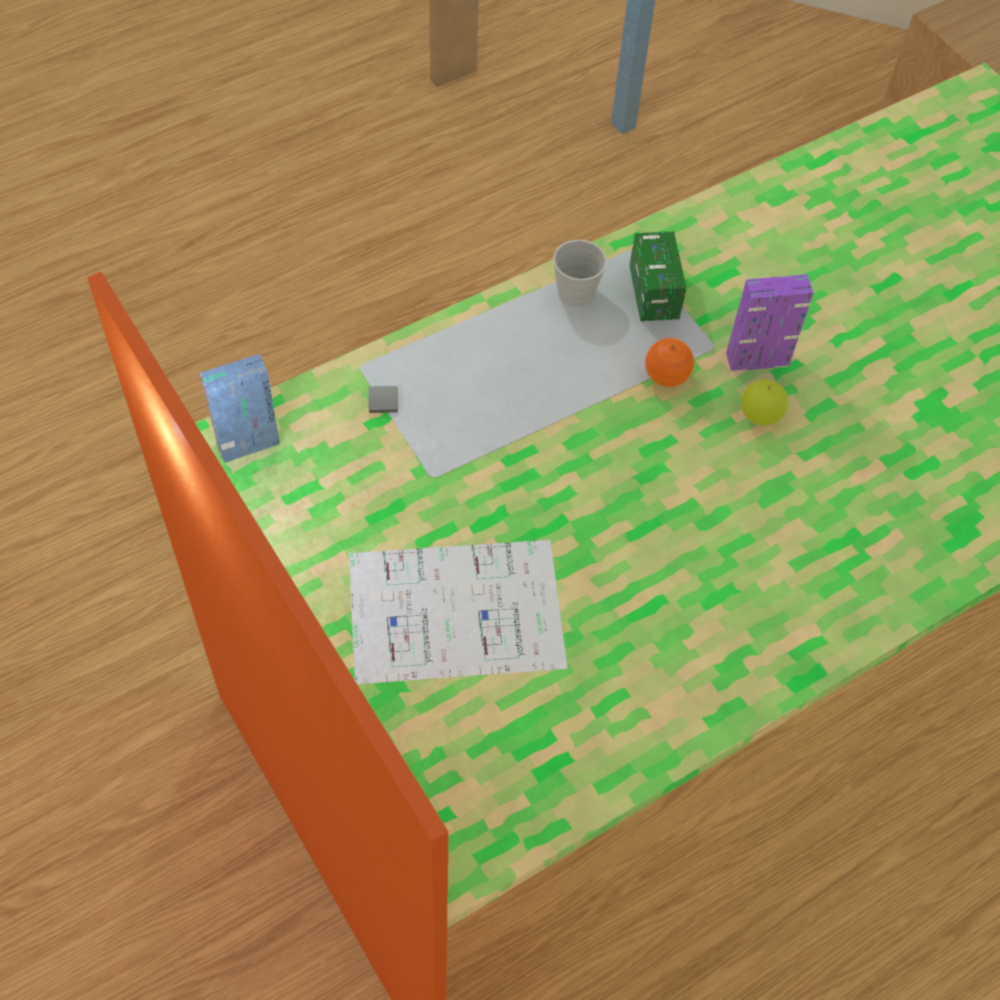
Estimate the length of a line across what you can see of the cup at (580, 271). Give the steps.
Physical size ≈ 10.7 cm
Edge pixels: (580, 240), (580, 306)
Size in the image = 306 − 240 = 66 px
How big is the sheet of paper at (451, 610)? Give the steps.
Physical size ≈ 29.5 cm
Edge pixels: (352, 618), (558, 603)
Size in the image = √((558 − 352)² + (618 − 603)²) = 207 px
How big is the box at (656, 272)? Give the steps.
Physical size ≈ 14.6 cm
Edge pixels: (649, 232), (666, 319)
Size in the image = √((666 − 649)² + (319 − 232)²) = 89 px
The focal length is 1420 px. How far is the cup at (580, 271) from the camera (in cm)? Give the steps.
Depth = focal length × physical size / size in the image = 1420 × 10.7 / 66 = 230.2 cm
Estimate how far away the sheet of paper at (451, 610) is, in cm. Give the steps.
Depth = focal length × physical size / size in the image = 1420 × 29.5 / 207 = 202.4 cm
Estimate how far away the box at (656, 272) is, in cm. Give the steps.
Depth = focal length × physical size / size in the image = 1420 × 14.6 / 89 = 232.9 cm
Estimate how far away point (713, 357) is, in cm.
230.2
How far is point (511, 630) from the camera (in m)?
2.026
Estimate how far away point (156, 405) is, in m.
1.822
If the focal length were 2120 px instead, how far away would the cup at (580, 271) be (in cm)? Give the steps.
Depth = focal length × physical size / size in the image = 2120 × 10.7 / 66 = 343.7 cm
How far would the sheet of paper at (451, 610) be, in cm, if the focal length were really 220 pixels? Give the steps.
Depth = focal length × physical size / size in the image = 220 × 29.5 / 207 = 31.4 cm
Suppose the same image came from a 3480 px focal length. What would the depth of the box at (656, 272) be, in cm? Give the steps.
Depth = focal length × physical size / size in the image = 3480 × 14.6 / 89 = 570.9 cm
